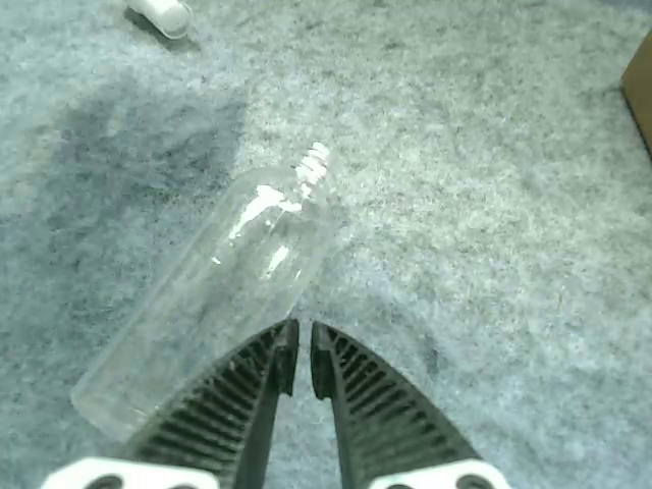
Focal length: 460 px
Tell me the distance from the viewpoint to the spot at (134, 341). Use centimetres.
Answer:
17.0
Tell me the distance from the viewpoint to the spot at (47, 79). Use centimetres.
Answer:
22.2
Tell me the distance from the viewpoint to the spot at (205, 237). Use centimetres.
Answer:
18.1
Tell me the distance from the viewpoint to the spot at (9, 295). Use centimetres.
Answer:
18.2
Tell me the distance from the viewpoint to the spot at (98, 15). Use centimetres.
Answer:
23.6
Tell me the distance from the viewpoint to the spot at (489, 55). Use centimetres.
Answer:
20.9
